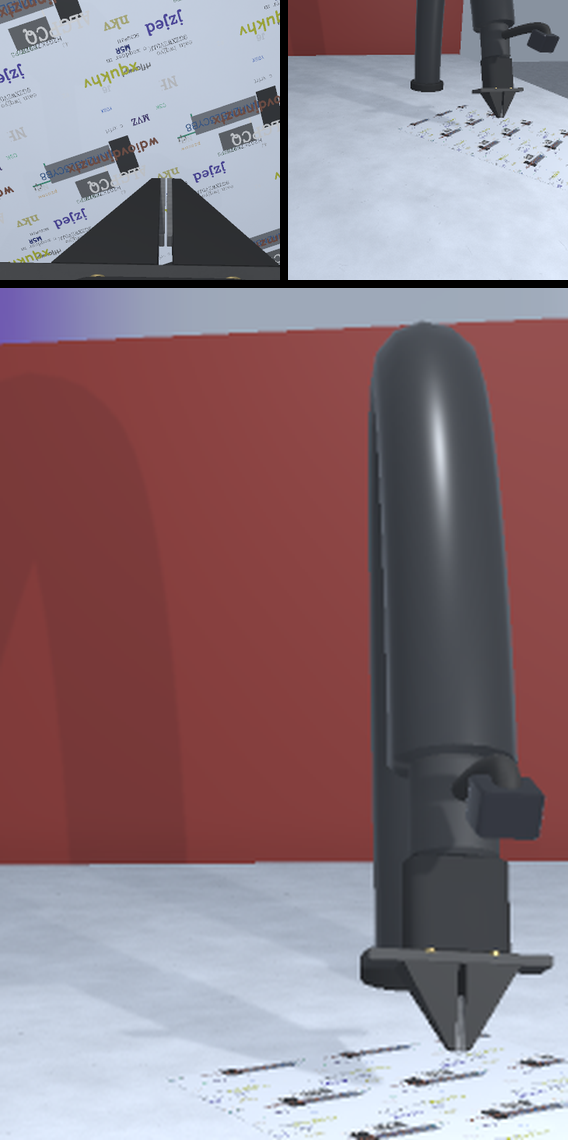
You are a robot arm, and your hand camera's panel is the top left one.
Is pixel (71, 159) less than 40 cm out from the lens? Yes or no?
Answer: Yes.
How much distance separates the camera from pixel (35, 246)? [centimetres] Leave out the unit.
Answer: 16.7
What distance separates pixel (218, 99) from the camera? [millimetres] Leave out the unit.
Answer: 147
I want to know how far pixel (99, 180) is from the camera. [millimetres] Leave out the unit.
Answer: 158
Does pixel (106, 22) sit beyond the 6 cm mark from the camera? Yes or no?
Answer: Yes.
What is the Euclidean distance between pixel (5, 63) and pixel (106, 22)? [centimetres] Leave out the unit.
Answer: 4.9
